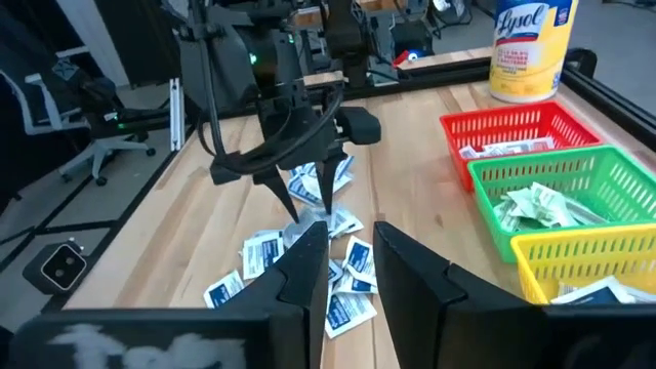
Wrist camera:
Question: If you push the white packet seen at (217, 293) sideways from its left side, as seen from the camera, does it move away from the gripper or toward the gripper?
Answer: toward the gripper

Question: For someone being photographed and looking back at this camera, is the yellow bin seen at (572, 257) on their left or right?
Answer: left

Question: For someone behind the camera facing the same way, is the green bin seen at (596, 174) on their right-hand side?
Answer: yes

